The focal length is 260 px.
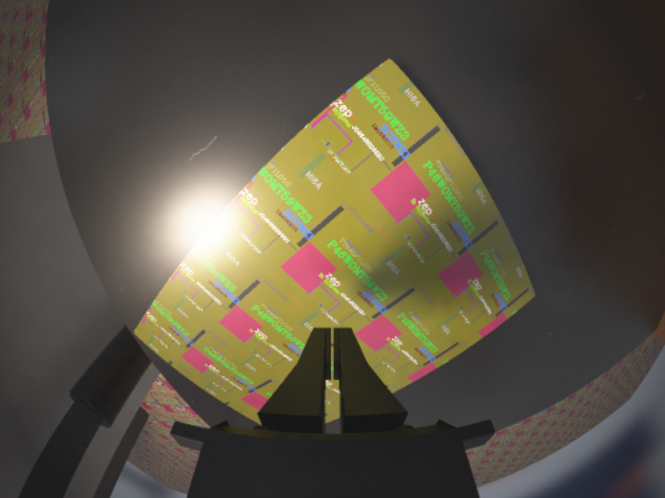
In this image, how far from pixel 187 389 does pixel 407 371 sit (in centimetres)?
19.4

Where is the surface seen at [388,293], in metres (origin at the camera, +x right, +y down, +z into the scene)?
(0.030, 0.024, 0.136)

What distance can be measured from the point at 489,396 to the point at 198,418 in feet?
6.18

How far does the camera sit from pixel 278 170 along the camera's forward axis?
0.11 meters

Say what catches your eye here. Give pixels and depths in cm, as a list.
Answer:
- book (343, 254): 12.7 cm

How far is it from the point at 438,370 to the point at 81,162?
0.989ft

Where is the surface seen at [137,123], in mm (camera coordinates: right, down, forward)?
(-111, -71, 109)

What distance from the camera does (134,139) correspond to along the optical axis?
113 millimetres

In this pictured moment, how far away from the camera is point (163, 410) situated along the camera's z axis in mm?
1389

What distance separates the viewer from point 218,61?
99mm

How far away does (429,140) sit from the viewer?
0.345 feet

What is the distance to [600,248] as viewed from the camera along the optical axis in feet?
0.44

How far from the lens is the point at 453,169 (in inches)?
4.32

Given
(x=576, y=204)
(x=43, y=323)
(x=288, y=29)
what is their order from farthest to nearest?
(x=43, y=323)
(x=576, y=204)
(x=288, y=29)

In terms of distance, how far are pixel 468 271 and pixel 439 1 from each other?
0.15 m

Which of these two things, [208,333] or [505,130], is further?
[208,333]

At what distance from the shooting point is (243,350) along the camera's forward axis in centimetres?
15.5

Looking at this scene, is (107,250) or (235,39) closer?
(235,39)
